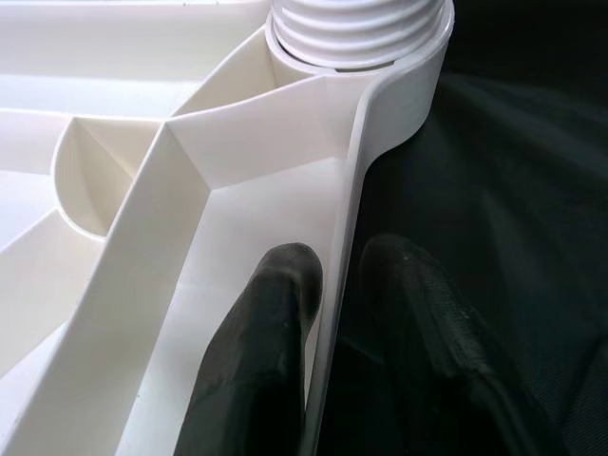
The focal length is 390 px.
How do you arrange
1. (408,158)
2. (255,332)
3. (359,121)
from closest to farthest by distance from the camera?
1. (255,332)
2. (359,121)
3. (408,158)

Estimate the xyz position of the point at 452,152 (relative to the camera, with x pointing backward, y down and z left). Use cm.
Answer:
(-14.7, -2.8, -5.5)

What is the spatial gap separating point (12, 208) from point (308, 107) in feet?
0.459

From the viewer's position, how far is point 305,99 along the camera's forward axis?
13.2 centimetres

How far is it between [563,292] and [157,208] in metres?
0.132

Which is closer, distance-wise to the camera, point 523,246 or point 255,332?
point 255,332

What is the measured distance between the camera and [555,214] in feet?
0.416

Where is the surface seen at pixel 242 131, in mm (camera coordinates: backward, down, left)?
(-141, -35, 24)

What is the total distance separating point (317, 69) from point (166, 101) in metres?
0.093

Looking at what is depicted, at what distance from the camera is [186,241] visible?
0.150m

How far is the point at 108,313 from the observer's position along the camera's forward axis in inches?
4.42

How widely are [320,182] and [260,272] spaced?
7.5cm

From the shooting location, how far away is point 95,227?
14.2cm

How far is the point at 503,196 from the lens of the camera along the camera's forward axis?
0.134 meters

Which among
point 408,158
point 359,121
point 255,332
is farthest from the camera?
point 408,158

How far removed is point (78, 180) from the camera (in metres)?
0.144

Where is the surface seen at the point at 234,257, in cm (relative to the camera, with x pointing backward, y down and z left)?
(-14.5, 1.1, 2.8)

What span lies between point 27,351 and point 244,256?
0.079 metres

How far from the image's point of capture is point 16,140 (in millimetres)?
160

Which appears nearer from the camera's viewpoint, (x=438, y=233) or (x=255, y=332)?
(x=255, y=332)

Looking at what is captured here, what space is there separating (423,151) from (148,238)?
0.105 meters

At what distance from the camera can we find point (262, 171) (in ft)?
0.520

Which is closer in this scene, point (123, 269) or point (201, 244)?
point (123, 269)
